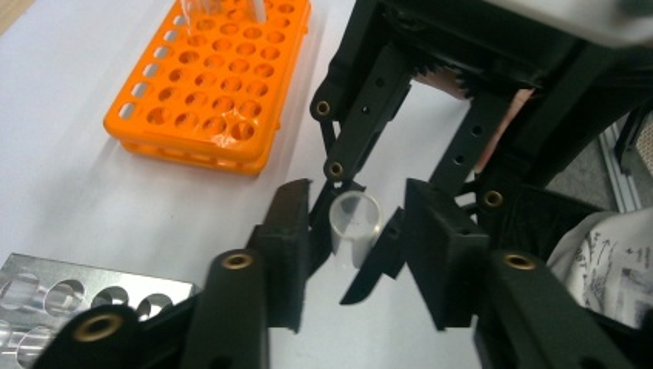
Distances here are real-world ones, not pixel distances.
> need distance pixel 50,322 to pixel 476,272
~20.0 cm
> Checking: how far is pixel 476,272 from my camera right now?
~7.3 cm
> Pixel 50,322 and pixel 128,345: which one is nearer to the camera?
pixel 128,345
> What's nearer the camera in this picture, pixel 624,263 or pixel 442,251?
pixel 442,251
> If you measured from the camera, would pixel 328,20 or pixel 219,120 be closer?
pixel 219,120
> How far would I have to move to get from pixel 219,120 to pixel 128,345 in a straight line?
~22.9 cm
